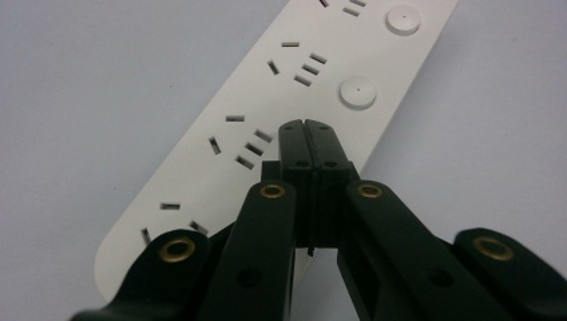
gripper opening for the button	0.5 inches
